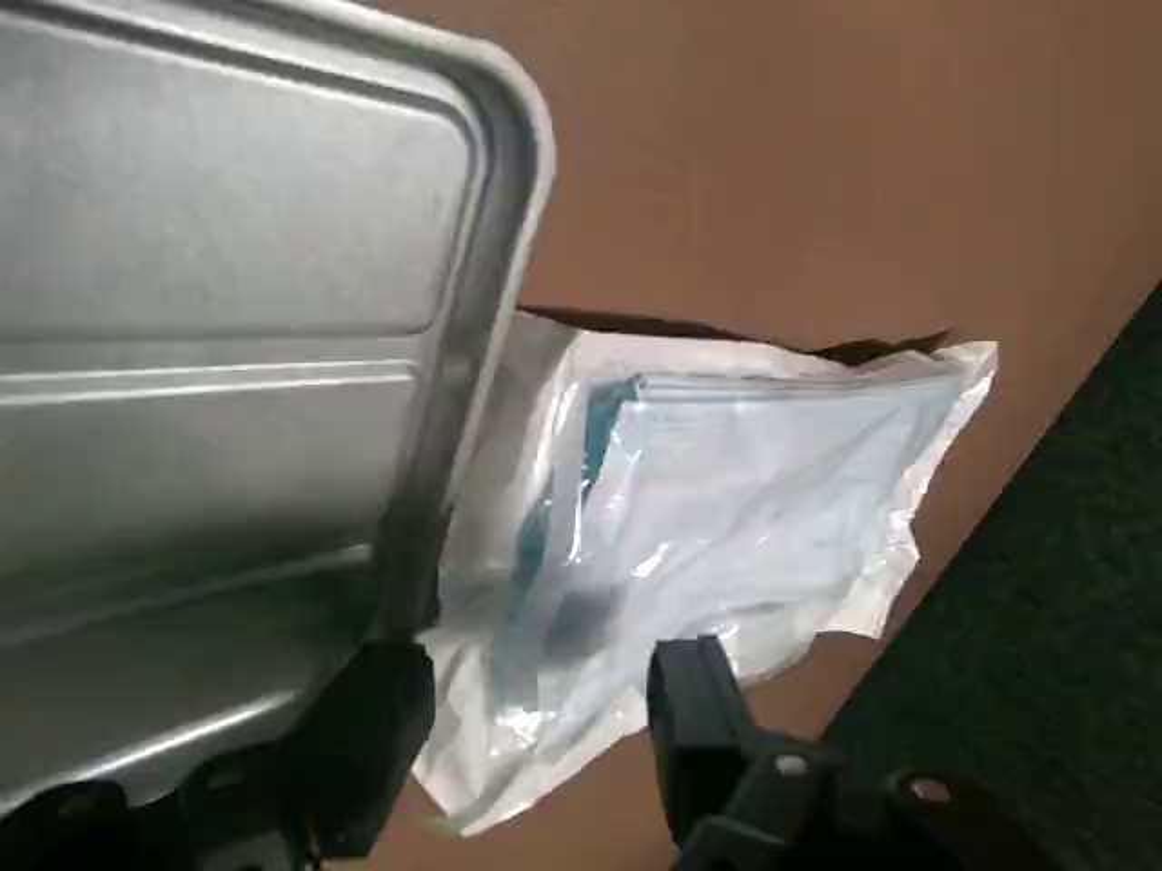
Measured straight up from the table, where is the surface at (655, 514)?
It's 23mm up.
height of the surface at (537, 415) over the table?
It's 16mm up.
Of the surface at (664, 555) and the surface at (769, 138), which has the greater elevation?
The surface at (664, 555) is higher.
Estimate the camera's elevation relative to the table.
The camera is at 96mm.
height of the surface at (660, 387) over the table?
Its height is 19mm.
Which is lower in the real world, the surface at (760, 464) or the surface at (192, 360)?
It's the surface at (192, 360).
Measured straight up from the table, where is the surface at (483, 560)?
It's 16mm up.
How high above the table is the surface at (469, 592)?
Its height is 16mm.
